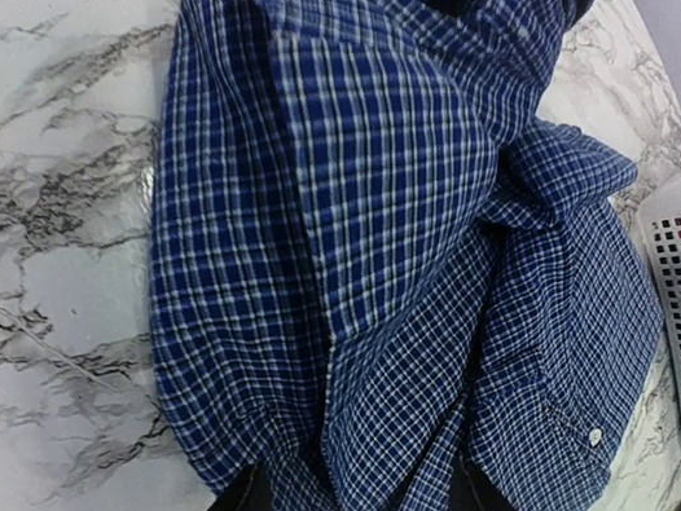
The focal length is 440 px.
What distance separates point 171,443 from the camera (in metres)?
0.152

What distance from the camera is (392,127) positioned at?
0.319 ft

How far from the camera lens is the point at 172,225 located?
0.117 metres

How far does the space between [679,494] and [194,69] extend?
1.789 feet

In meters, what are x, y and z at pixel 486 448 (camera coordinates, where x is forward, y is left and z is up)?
(0.183, -0.068, -0.090)

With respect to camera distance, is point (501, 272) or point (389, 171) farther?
point (501, 272)

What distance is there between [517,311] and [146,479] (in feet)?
0.583

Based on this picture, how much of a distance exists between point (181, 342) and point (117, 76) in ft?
0.402

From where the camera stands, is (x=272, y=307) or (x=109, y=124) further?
(x=109, y=124)

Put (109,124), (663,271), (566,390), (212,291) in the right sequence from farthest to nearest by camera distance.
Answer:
(663,271) → (566,390) → (109,124) → (212,291)

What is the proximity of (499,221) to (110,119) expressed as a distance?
0.570 feet

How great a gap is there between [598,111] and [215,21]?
341 millimetres

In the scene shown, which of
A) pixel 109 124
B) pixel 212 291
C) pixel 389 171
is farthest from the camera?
pixel 109 124

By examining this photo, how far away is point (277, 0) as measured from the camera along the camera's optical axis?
8.8cm

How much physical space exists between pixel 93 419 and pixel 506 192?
0.196m

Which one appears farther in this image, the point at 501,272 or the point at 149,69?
the point at 501,272

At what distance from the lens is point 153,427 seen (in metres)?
0.150

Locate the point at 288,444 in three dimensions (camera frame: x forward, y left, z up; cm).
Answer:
(15.1, 2.0, -7.0)

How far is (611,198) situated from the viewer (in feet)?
0.997

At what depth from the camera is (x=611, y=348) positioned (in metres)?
0.242

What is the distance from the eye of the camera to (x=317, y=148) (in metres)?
0.087

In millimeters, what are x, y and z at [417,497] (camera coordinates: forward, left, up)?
(174, -34, -109)

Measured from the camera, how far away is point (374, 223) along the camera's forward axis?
99 millimetres
